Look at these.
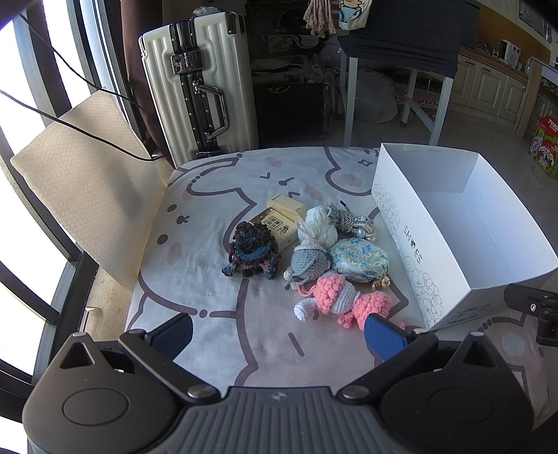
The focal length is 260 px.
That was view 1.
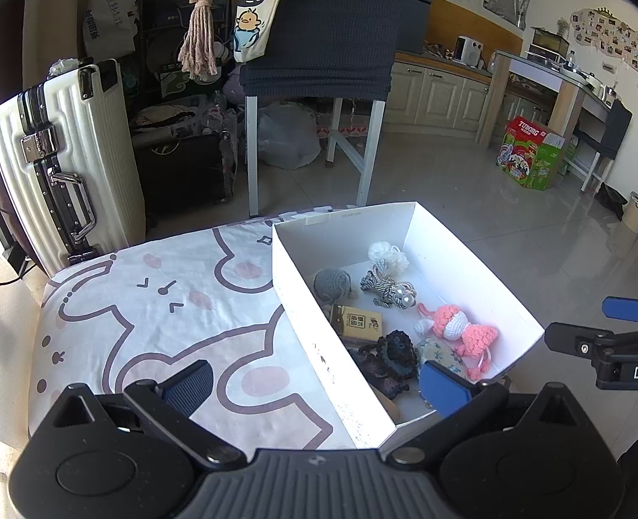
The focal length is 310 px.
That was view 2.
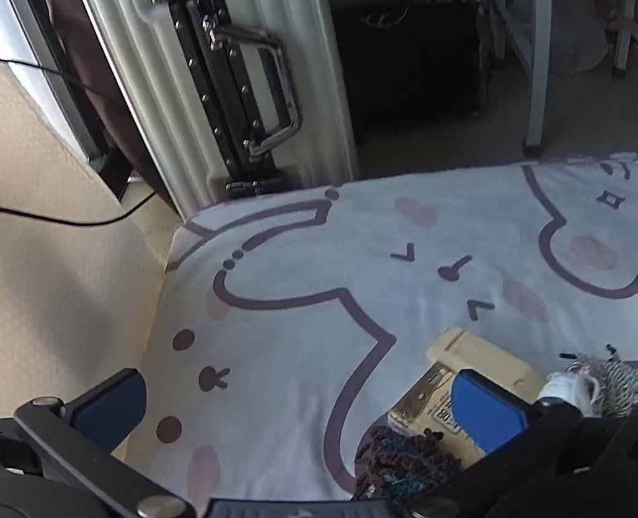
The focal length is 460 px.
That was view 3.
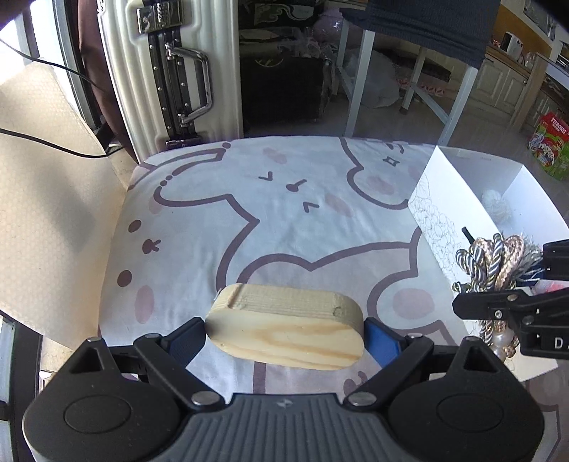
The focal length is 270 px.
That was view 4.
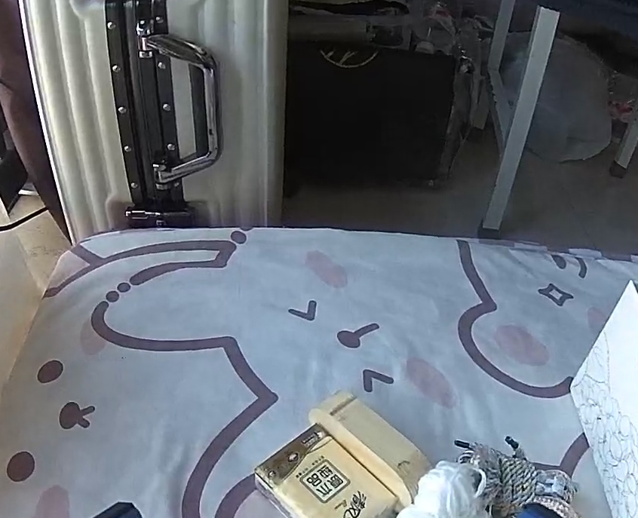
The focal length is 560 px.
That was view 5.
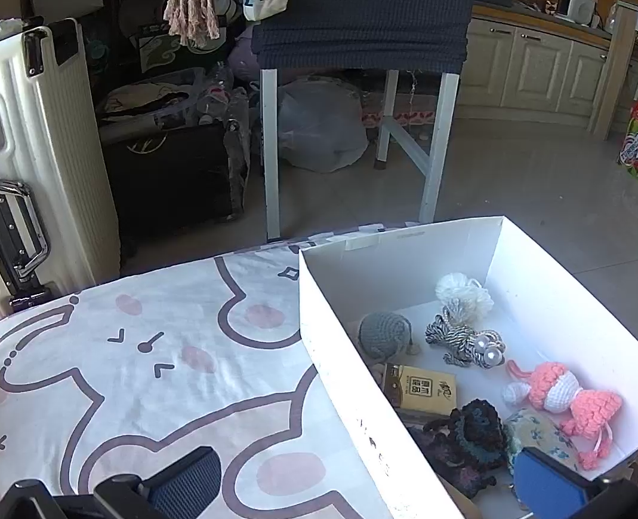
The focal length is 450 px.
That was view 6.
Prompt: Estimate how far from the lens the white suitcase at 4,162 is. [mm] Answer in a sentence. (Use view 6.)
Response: The white suitcase at 4,162 lies at roughly 456 millimetres from the camera.

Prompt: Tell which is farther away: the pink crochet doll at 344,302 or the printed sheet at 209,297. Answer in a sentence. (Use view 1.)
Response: Of the pink crochet doll at 344,302 and the printed sheet at 209,297, the camera is farther from the printed sheet.

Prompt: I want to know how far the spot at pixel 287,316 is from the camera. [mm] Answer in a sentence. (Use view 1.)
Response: Seen from the camera, the spot at pixel 287,316 lies at a depth of 355 millimetres.

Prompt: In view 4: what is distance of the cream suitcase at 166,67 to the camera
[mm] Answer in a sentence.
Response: From the lens, the cream suitcase at 166,67 is about 321 millimetres away.

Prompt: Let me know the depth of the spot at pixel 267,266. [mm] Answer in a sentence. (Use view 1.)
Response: The spot at pixel 267,266 appears at a camera distance of 381 millimetres.

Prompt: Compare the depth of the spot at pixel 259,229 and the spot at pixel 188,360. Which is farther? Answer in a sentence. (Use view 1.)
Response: Ranking the spot at pixel 259,229 and the spot at pixel 188,360 by depth, the farther comes out as the spot at pixel 259,229.

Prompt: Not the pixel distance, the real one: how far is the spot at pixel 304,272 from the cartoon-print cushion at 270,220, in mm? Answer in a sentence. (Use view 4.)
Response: From the spot at pixel 304,272 to the cartoon-print cushion at 270,220 it is 89 millimetres.

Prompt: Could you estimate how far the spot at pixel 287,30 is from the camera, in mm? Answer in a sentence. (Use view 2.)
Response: From where the picture was taken, the spot at pixel 287,30 is about 571 millimetres away.

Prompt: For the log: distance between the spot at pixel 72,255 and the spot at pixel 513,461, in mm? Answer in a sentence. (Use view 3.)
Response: As the crow flies, the spot at pixel 72,255 to the spot at pixel 513,461 is 387 millimetres.

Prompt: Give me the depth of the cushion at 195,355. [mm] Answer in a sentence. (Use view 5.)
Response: In camera coordinates, the cushion at 195,355 has a depth of 428 millimetres.

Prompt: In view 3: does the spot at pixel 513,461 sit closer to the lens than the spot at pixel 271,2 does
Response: yes

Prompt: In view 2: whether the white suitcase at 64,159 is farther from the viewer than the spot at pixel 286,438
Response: yes

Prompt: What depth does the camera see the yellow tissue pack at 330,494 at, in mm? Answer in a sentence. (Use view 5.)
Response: Looking through the camera, the yellow tissue pack at 330,494 is about 312 millimetres away.

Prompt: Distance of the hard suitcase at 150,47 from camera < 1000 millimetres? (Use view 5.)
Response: yes

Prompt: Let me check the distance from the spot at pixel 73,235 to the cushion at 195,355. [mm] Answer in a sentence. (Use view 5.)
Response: The distance of the spot at pixel 73,235 from the cushion at 195,355 is about 257 millimetres.

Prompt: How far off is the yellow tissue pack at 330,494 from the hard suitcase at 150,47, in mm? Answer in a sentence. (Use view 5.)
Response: The distance separating the hard suitcase at 150,47 and the yellow tissue pack at 330,494 is roughly 379 millimetres.

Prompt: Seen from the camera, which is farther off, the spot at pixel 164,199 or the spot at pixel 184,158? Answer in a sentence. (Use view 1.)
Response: Checking the spot at pixel 164,199 against the spot at pixel 184,158, the farther from the camera turns out to be the spot at pixel 184,158.

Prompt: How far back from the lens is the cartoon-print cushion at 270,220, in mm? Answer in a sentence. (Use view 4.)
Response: The image puts the cartoon-print cushion at 270,220 at a depth of 354 millimetres.

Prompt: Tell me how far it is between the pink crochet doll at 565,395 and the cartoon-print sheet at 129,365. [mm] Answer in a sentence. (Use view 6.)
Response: The distance from the pink crochet doll at 565,395 to the cartoon-print sheet at 129,365 is 476 millimetres.

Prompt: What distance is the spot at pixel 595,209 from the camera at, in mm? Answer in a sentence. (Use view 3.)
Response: Along the camera's viewing axis, the spot at pixel 595,209 is 418 millimetres out.

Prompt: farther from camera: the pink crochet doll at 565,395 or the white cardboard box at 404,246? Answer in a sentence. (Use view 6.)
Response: Seen from the camera, of the pink crochet doll at 565,395 and the white cardboard box at 404,246 the further one is the white cardboard box.

